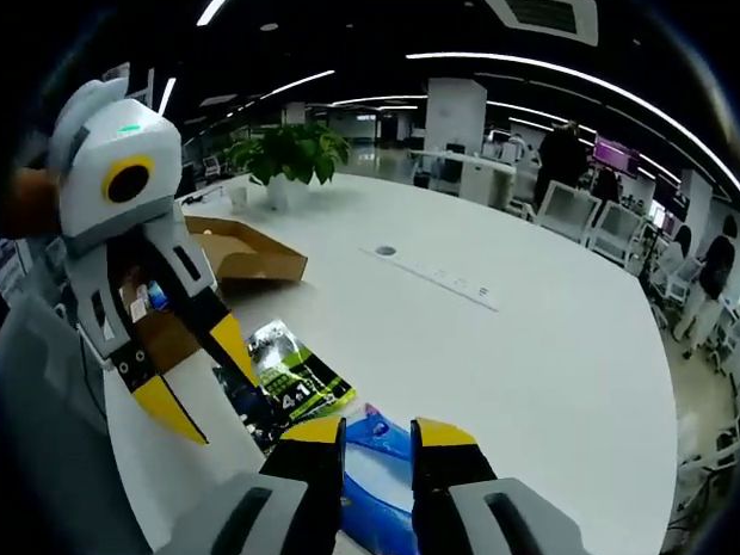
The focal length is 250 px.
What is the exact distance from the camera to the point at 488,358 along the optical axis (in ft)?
0.937

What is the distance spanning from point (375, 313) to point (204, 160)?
20.584 feet

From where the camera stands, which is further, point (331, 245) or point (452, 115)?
point (452, 115)

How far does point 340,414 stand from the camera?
22.4 centimetres

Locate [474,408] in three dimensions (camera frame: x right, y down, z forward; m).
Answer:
(0.112, 0.139, 0.227)

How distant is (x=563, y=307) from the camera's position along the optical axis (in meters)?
0.374

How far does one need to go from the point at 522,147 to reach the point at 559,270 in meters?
5.477

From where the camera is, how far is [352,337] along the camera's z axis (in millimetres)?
320

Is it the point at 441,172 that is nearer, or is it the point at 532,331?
the point at 532,331

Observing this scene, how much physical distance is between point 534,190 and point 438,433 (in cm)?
309.5

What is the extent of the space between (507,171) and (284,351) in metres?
3.174

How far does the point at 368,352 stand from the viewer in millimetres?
298

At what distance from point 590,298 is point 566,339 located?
20.1 cm

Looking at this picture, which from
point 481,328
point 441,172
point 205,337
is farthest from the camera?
point 441,172

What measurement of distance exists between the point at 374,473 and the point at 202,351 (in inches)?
11.25

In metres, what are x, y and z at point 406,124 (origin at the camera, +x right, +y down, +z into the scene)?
(0.831, -3.685, 5.215)

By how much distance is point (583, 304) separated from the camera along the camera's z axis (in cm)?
38.0

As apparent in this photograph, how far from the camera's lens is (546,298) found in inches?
15.52

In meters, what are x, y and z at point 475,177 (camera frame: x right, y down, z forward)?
(1.259, -1.241, 2.706)

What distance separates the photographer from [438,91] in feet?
14.102

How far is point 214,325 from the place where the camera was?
0.131 m

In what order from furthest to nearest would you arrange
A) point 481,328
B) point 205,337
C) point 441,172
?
point 441,172
point 481,328
point 205,337

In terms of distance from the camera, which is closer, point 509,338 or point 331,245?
point 509,338
